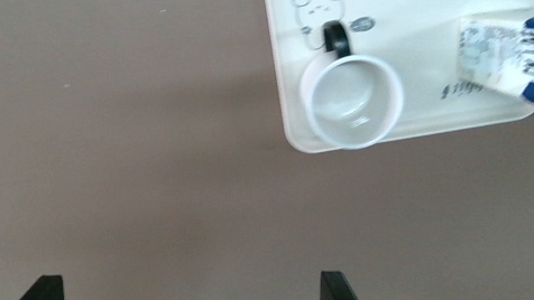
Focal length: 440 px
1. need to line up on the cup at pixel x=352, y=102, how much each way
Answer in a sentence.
It needs 0.164 meters right and 0.051 meters up.
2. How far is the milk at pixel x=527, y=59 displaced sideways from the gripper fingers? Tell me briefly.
About 0.290 meters right, I think.
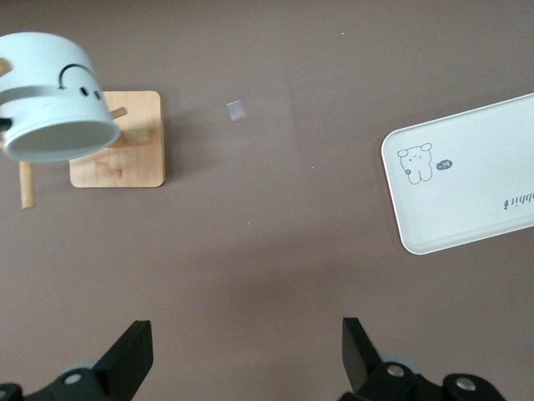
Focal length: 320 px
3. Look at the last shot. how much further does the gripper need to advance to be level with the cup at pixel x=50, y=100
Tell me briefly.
Roughly 0.119 meters ahead of the tips.
